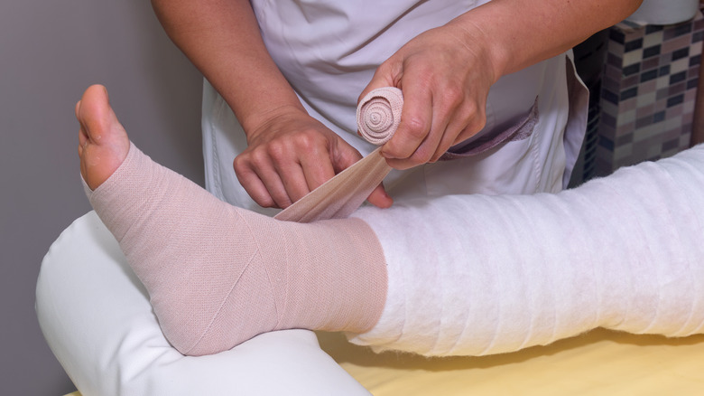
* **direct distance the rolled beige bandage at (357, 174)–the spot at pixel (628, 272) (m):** 0.264
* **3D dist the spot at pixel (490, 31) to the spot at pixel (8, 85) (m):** 0.695
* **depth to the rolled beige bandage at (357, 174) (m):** 0.971
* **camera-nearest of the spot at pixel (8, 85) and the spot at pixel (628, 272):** spot at pixel (628, 272)
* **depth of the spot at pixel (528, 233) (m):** 1.007
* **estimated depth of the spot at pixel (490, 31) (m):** 0.999
